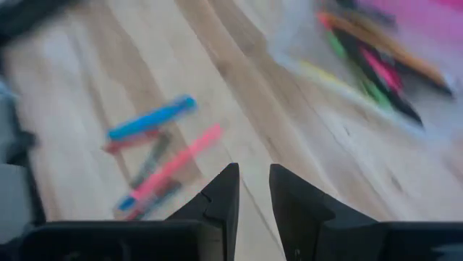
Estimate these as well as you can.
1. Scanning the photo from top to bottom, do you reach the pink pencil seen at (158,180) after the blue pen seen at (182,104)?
yes
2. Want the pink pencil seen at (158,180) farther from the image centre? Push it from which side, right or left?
right
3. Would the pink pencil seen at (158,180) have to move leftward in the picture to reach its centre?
no
